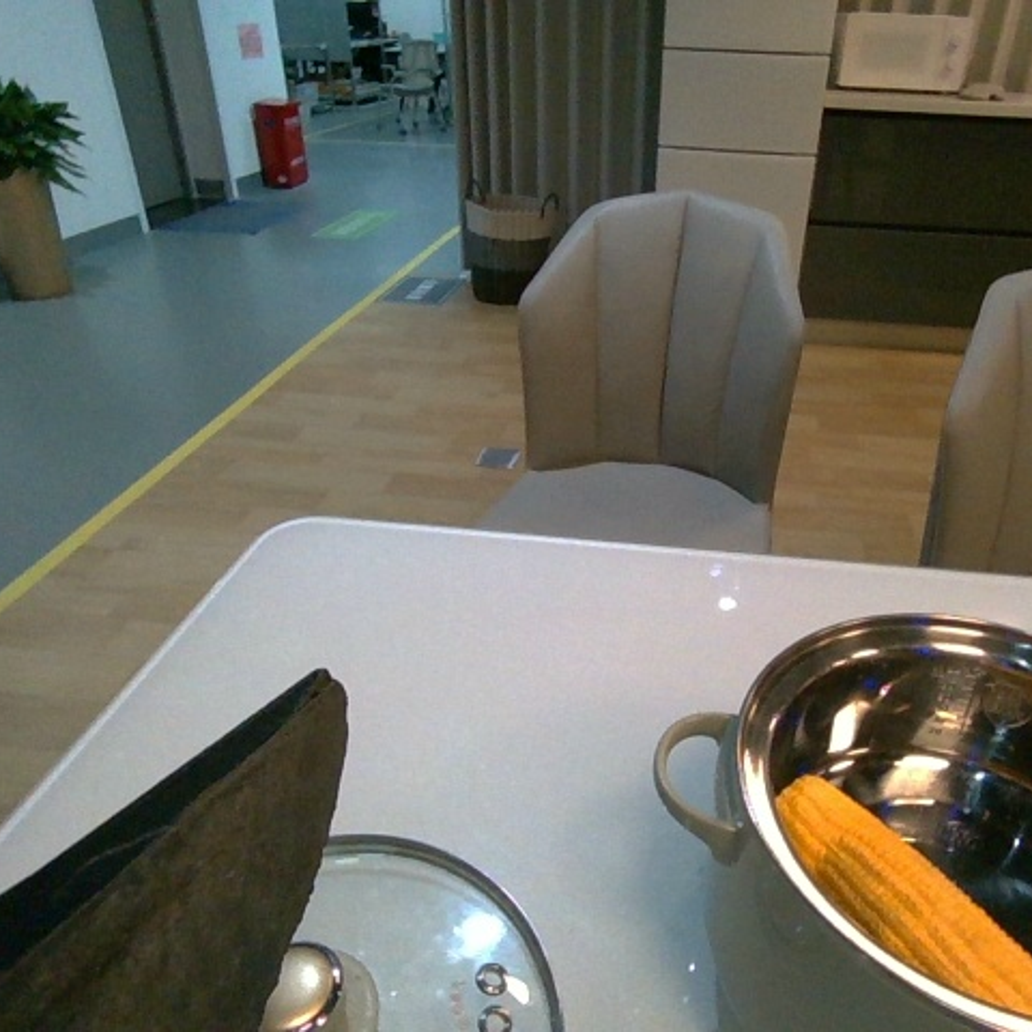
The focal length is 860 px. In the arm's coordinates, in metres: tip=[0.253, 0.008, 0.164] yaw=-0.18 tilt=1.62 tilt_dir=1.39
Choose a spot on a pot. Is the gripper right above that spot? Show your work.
Pot: at (792, 947)
Spot straight below the gripper: below the picture
Offset right in the picture: about 0.069 m
Offset up in the picture: about 0.146 m
Picture right, in the arm's axes = (cos(yaw), sin(yaw)) = (cos(-0.18), sin(-0.18)) = (0.984, -0.179)
Picture up, in the arm's axes = (-sin(yaw), cos(yaw)) = (0.179, 0.984)
Move = offset right * picture right + offset up * picture up = 0.069 * (0.984, -0.179) + 0.146 * (0.179, 0.984) = (0.094, 0.131) m
Goal = tip + move = (0.253, 0.008) + (0.094, 0.131) = (0.347, 0.139) m
Length of the move = sqrt(0.094^2 + 0.131^2) = 0.161 m
Lined up (within 0.02 m)? 0.161 >= 0.02, so no
